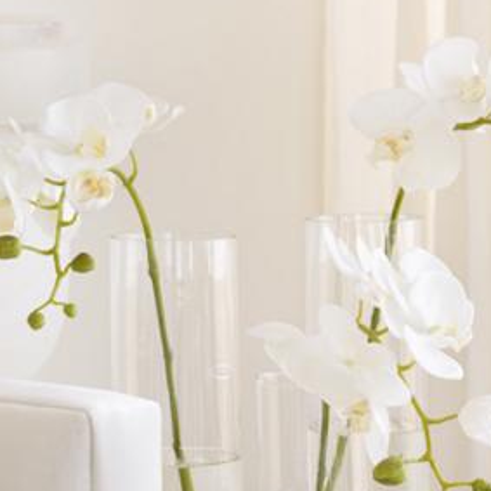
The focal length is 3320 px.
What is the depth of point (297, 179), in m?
2.82
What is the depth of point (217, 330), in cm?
224.3
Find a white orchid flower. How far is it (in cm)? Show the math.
Position in the image: (340, 372)
Endpoints: (266, 323), (389, 420)
Size in the image = √((389 − 266)² + (420 − 323)²) = 157 px
True size ≈ 9.9 cm
Depth = focal length × true size ÷ size in the image = 3320 × 9.9 ÷ 157 = 209.4 cm
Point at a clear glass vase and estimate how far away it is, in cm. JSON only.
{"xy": [191, 403], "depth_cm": 224.4}
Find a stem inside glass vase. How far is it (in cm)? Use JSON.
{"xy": [174, 396], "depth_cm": 223.6}
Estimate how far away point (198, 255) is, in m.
2.24
